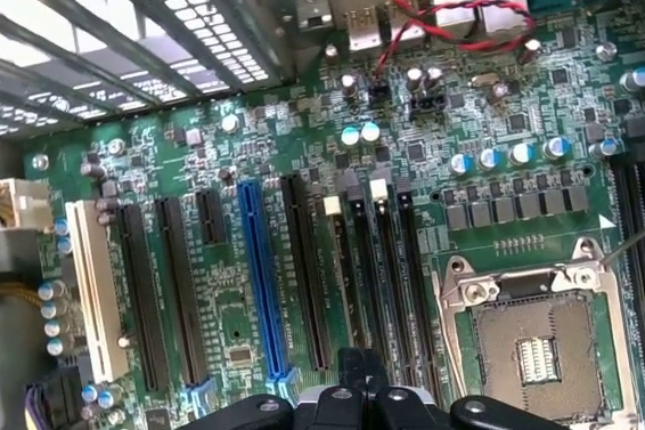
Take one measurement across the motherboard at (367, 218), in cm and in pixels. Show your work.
Physical span ≈ 26.0 cm
Opposite edges: (56, 221), (621, 216)
Apparent span = sqrt((621 - 56)^2 + (221 - 216)^2) = 565 px
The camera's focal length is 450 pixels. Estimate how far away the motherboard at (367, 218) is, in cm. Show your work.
Distance = focal length * physical span / apparent span = 450 * 26.0 / 565 = 20.7 cm
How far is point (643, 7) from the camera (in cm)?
19.1
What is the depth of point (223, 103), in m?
0.213
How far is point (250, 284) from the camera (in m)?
0.214
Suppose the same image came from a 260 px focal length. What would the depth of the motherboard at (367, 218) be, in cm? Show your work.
Distance = focal length * physical span / apparent span = 260 * 26.0 / 565 = 12.0 cm
